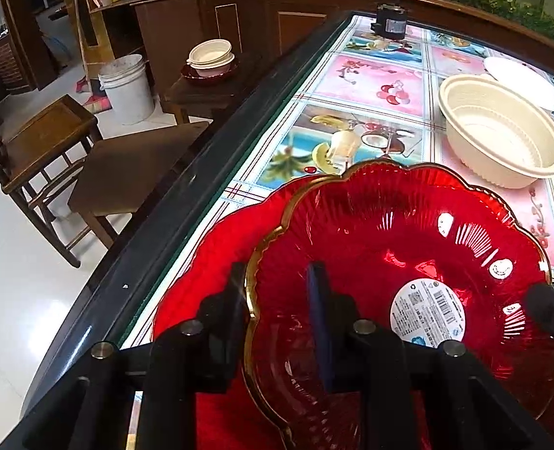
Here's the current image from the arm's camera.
distance camera pixel (507, 368)
The camera is 102 millimeters from pixel (507, 368).
Which is farther away in this picture, pixel (371, 182) or pixel (380, 11)?
That's pixel (380, 11).
Tell me which of pixel (94, 119) and pixel (140, 333) sits nearer to the lens.
Closer: pixel (140, 333)
I'd like to know which is nearer the camera: pixel (115, 21) or pixel (52, 357).
Closer: pixel (52, 357)
